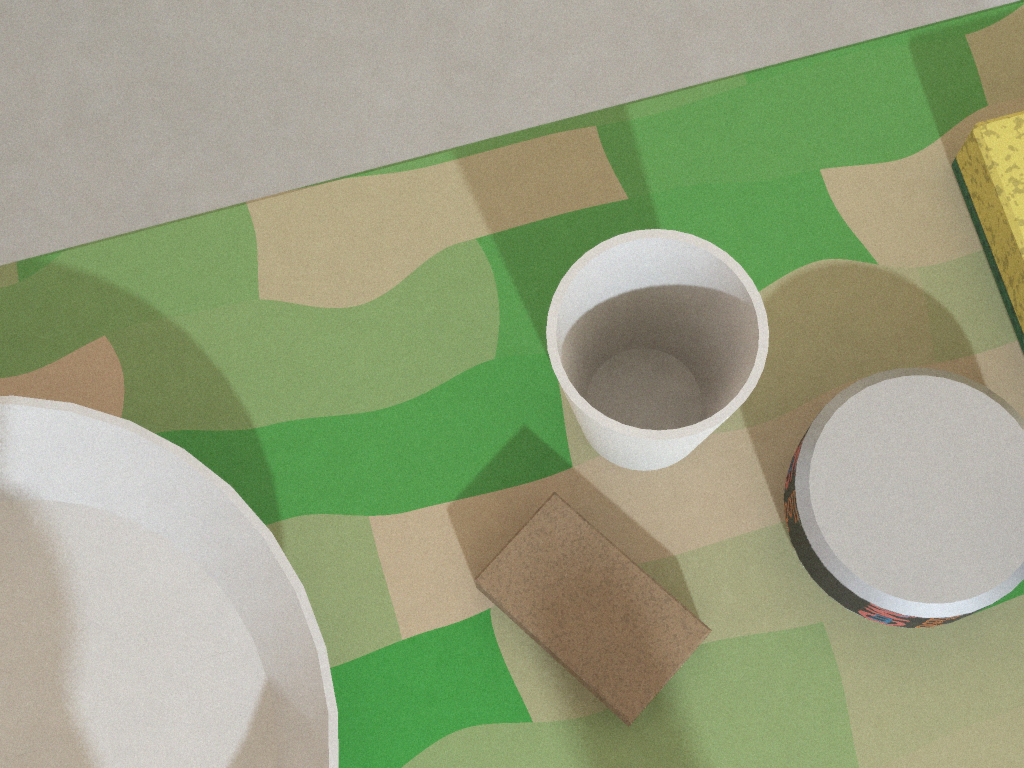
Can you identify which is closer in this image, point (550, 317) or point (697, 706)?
point (550, 317)

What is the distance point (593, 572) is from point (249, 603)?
11.8cm

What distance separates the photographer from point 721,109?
0.566 meters

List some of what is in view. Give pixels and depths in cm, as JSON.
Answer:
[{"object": "cup", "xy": [655, 344], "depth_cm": 53.2}]

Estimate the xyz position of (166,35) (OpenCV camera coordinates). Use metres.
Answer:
(-0.335, -0.338, 1.430)

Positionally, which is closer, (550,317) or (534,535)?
(550,317)

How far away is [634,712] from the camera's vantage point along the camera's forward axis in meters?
0.484

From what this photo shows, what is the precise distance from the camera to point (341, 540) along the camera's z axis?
0.524 meters

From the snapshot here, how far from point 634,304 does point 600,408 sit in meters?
0.046

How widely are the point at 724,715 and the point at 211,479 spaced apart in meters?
0.190

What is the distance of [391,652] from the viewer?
1.681ft

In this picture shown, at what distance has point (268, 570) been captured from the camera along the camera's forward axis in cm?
48.5

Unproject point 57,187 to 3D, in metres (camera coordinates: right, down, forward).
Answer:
(-0.428, -0.185, 1.389)

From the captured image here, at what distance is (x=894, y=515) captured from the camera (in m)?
0.484

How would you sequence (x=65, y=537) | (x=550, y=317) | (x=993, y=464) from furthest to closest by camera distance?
(x=65, y=537)
(x=993, y=464)
(x=550, y=317)

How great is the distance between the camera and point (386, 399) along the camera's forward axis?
1.765 ft

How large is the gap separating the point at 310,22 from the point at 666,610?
3.469 ft

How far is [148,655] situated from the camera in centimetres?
51.1
